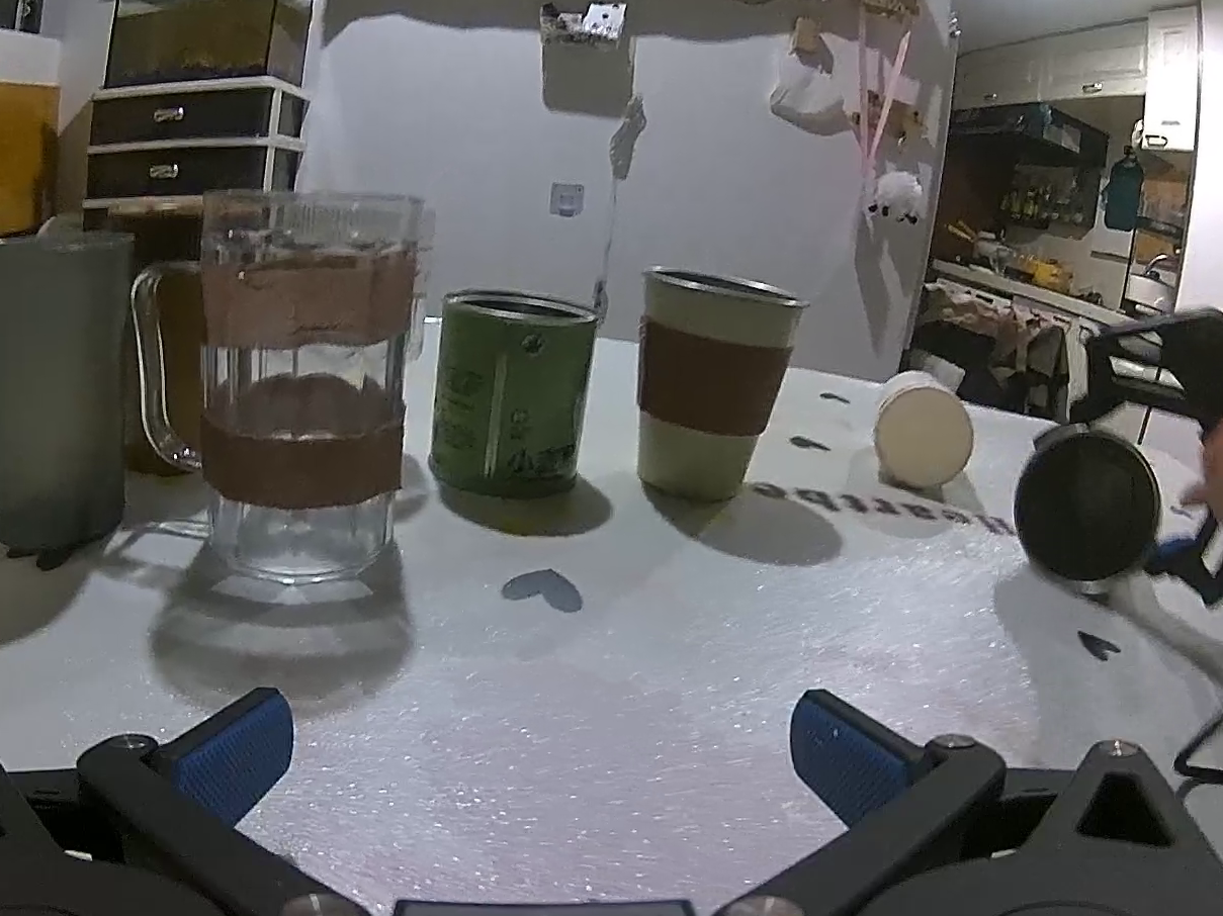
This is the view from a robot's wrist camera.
(1) quick depth q: does the grey tumbler need to go farther from the cam or closer to the cam to get to the green tin located at 514,394?
(a) closer
(b) farther
Solution: b
(2) Taking the grey tumbler as the reference, is the sleeved beige cup farther or closer from the camera's point of view?
(a) farther
(b) closer
Solution: a
(3) Is the green tin located at 514,394 too wide to go between the gripper's fingers at their full opening of 1 inch?
(a) No
(b) Yes
Solution: b
(4) Does the sleeved beige cup appear to the left or to the right of the grey tumbler in the frame?
(a) right
(b) left
Solution: a
(5) right or left: where does the green tin located at 514,394 have to go to get to the sleeved beige cup?
(a) left
(b) right
Solution: b
